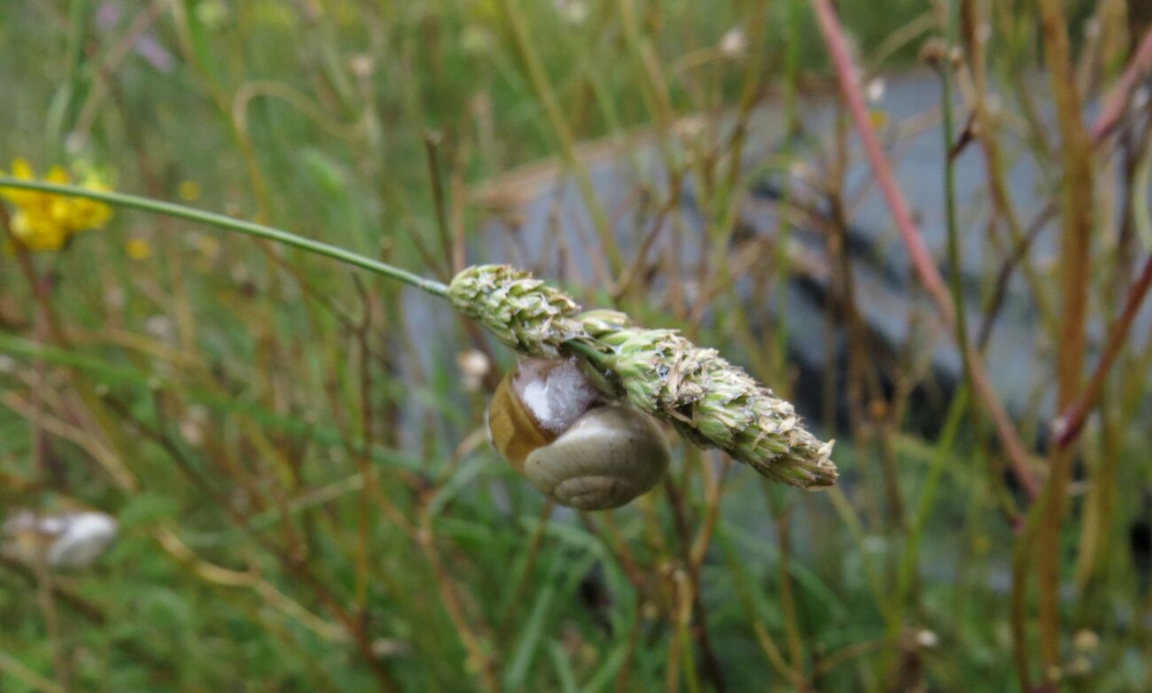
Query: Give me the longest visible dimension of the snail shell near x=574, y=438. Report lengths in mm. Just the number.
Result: 14
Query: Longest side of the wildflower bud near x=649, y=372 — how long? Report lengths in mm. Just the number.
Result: 27
